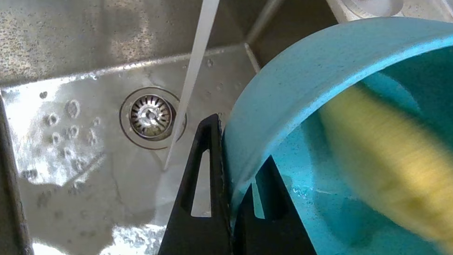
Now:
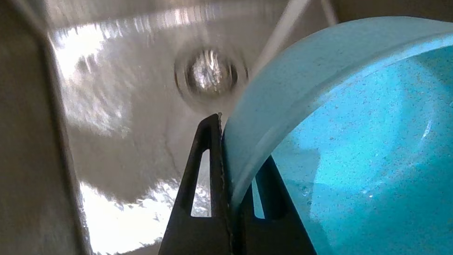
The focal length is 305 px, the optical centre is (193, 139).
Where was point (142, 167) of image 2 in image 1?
[91, 206]
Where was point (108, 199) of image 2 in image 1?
[58, 240]
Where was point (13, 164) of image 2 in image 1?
out of view
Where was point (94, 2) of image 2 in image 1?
[42, 58]
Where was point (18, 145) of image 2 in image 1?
out of view
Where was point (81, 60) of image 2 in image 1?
[31, 110]
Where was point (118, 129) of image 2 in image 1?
[67, 171]
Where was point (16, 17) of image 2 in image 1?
out of view
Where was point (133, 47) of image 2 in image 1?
[80, 97]
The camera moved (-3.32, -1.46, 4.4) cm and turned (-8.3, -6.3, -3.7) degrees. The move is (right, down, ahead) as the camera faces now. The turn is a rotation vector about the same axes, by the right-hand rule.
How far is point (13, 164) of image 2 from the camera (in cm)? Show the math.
Same point in image 1: out of view, so can't triangulate
Estimated depth ≈ 26.8 cm
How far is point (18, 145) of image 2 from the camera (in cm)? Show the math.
Same point in image 1: out of view, so can't triangulate
Estimated depth ≈ 28.8 cm
